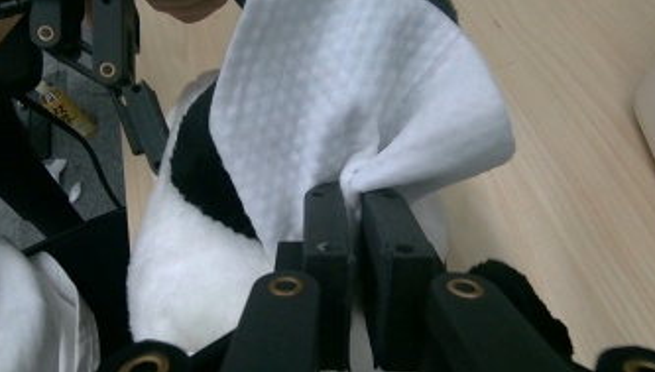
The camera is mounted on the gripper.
Q: Which of point (181, 239) and point (67, 136) is at the front, depth-wise?
A: point (181, 239)
Q: Which one is deeper in the image, the white cloth seen at (353, 75) or point (93, 195)?
A: point (93, 195)
Q: Judge whether point (516, 199) lies more than 600 mm away from the camera. Reply YES or NO.
A: NO
Q: Estimate depth: point (366, 105). (Unit: mm)
A: roughly 108 mm
Q: How much distance separates the camera from point (416, 308)? (Unit: mm)
A: roughly 76 mm
Q: Point (492, 128) — depth? (Unit: mm)
A: roughly 105 mm
